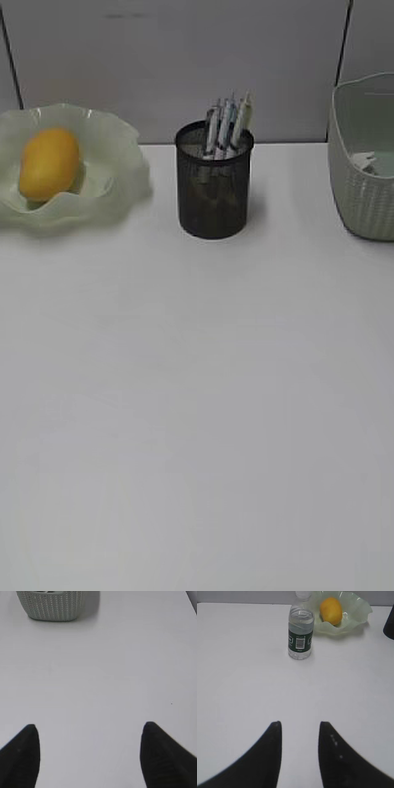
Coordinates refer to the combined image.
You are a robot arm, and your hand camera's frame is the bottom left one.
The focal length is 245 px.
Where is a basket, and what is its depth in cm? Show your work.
Pixel: (53, 599)
Edges: (19, 601), (84, 601)
Apparent size = 84 − 19 = 65 px
Real size ≈ 12.8 cm
Depth = focal length × real size / apparent size = 245 × 12.8 / 65 = 48.2 cm
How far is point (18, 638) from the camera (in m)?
0.49
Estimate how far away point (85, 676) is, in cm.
43.3
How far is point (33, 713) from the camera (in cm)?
38.5
